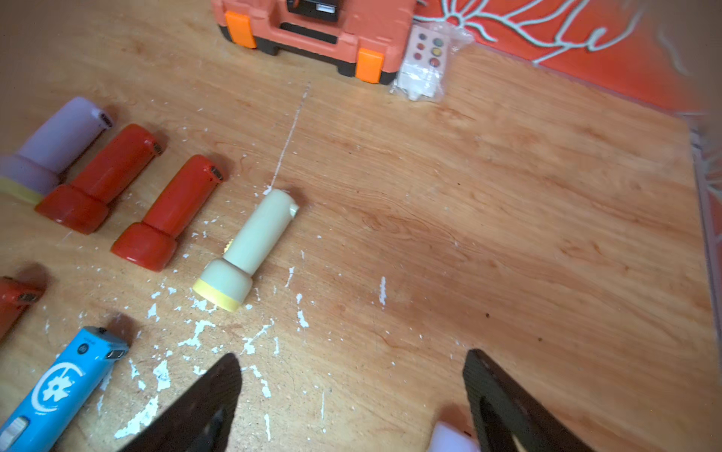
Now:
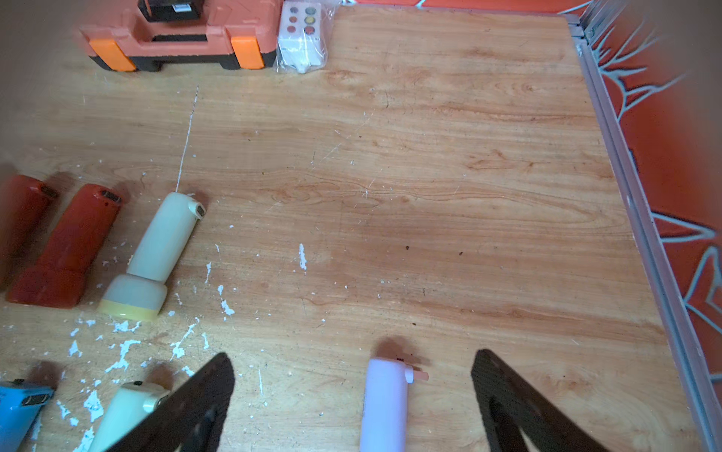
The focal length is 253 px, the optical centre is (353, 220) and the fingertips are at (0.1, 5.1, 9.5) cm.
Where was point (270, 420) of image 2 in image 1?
[326, 449]
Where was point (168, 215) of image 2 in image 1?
[269, 210]
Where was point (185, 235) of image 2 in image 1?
[278, 234]
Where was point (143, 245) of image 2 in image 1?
[242, 233]
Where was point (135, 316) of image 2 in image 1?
[218, 301]
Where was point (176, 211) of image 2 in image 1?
[277, 209]
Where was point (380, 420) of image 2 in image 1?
out of view
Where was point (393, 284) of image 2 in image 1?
[467, 349]
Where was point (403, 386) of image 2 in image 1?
out of view
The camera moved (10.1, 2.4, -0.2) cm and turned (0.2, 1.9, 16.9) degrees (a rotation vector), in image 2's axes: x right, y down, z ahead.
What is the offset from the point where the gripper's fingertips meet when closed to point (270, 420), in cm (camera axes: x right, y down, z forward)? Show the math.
Match in image 1: (326, 449)
Lens distortion: small
Without the rotation = (326, 449) rotated by (-0.2, -1.9, -16.9) degrees = (386, 450)
Disparity in x = 386 − 270 = 116 px
Pixels from centre = 386 − 353 = 33 px
Depth = (focal length × move right − pixels from centre × move ahead) / disparity = (253 × 10.1 − 33 × (-0.2)) / 116 = (2555.3 − (-6.6)) / 116 = 2561.9 / 116 = 22.1 cm
Right of the camera ≈ -7.2 cm
Down from the camera ≈ 16.3 cm
From the fingertips = (right, down, depth) − fingertips = (-7.2, 16.3, 22.1) − (0.1, 5.1, 9.5) = (-7.3, 11.2, 12.6) cm
Would closing now pinch that exact spot? no
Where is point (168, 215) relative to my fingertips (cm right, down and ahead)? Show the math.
Match in image 1: (269, 210)
Lens distortion: small
Without the rotation = (269, 210) rotated by (-0.2, -1.9, -16.9) degrees = (261, 237)
Disparity in x = 261 − 168 = 93 px
Pixels from centre = 261 − 353 = -92 px
Depth = (focal length × move right − pixels from centre × move ahead) / disparity = (253 × 10.1 − (-92) × (-0.2)) / 93 = (2555.3 − 18.4) / 93 = 2536.9 / 93 = 27.3 cm
Right of the camera = (x − centre x) × depth / focal length = (168 − 353) × 27.3 / 253 = -20.0 cm
Down from the camera = (y − centre y) × depth / focal length = (215 − 220) × 27.3 / 253 = -0.5 cm
From the fingertips = (right, down, depth) − fingertips = (-20.0, -0.5, 27.3) − (0.1, 5.1, 9.5) = (-20.1, -5.6, 17.8) cm
Would closing now pinch that exact spot? no
